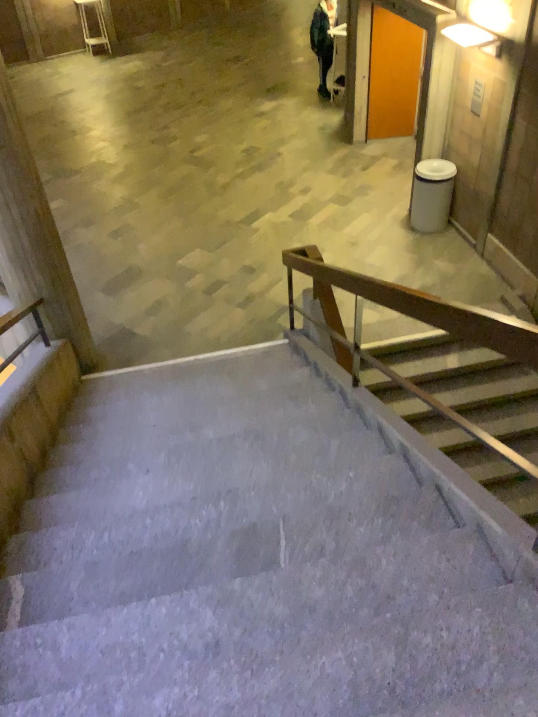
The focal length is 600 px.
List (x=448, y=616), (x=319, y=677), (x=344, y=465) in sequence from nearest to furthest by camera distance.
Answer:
(x=319, y=677), (x=448, y=616), (x=344, y=465)

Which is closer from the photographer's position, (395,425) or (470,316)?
(470,316)

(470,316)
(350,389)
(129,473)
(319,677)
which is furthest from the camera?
(350,389)

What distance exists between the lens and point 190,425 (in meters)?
3.75

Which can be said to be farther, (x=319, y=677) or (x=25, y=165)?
(x=25, y=165)

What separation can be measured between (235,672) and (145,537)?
927 mm

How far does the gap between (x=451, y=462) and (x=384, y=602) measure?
2.80 ft

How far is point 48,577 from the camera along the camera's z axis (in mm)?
2375

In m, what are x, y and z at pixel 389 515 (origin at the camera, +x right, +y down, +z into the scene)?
(0.50, 0.68, 2.47)

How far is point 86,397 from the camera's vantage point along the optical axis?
4.61m

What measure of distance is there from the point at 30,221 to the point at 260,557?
347 cm

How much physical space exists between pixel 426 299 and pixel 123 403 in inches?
103

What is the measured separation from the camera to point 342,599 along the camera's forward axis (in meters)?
2.00

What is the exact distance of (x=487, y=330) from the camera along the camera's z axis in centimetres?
202

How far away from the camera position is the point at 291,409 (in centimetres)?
380

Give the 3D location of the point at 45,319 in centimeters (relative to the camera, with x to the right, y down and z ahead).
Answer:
(-186, -26, 498)

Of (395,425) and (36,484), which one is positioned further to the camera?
(36,484)

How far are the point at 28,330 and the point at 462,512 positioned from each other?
10.3 feet

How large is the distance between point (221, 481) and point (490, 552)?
4.32ft

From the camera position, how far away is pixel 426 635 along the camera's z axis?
1794 mm

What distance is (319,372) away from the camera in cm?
442

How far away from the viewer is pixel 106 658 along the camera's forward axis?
6.22 feet

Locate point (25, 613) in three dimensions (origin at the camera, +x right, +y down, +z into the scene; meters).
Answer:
(-0.90, 0.97, 2.20)
